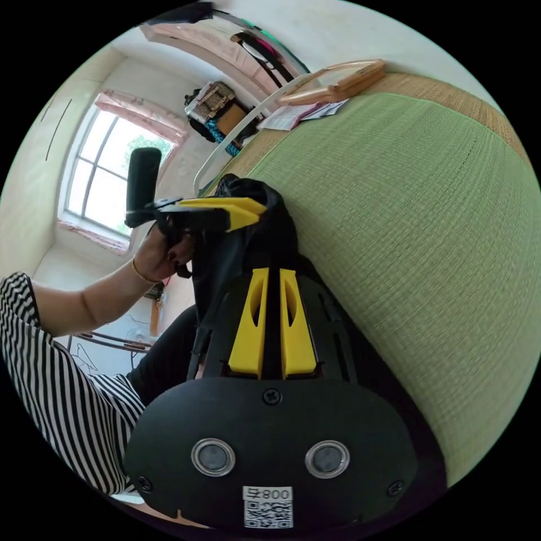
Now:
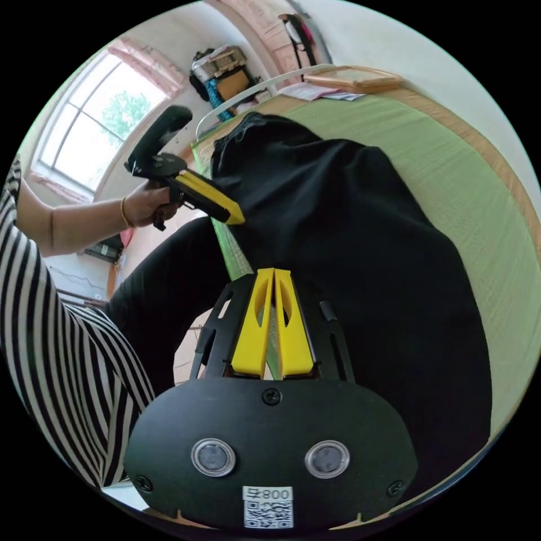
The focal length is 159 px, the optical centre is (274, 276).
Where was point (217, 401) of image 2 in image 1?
on the gripper
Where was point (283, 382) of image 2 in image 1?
on the gripper
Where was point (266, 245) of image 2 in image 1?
hidden
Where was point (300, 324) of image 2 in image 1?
moved
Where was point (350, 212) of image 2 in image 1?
hidden
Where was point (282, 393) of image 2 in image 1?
on the gripper
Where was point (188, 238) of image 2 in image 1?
[183, 330]
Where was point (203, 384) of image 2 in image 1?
on the gripper
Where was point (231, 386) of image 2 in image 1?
on the gripper
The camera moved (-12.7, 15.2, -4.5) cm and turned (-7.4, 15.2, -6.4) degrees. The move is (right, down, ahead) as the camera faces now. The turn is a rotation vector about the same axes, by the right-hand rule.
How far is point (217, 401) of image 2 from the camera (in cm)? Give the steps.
Same point in image 1: it moves with the camera, so can't triangulate
Depth by eye: about 4.2 cm
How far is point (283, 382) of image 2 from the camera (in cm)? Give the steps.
Same point in image 1: it moves with the camera, so can't triangulate
Depth by eye: about 4.9 cm
